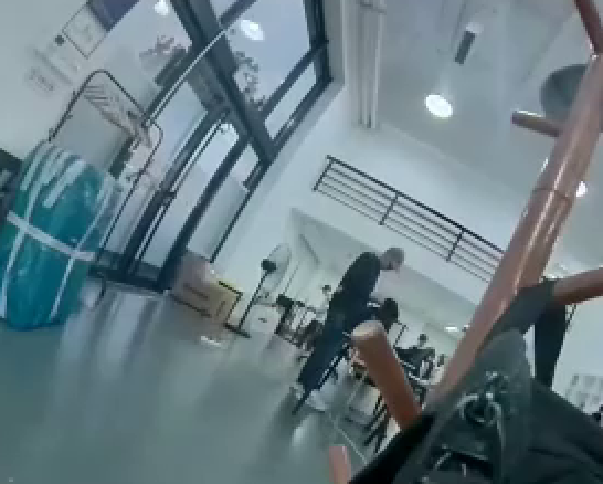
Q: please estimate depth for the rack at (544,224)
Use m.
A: 0.20
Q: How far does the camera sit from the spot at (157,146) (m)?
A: 3.61
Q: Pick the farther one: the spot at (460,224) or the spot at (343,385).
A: spot at (460,224)
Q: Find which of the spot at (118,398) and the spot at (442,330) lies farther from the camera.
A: spot at (442,330)
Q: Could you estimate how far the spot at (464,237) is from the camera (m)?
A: 5.96
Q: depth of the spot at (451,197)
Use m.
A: 6.24
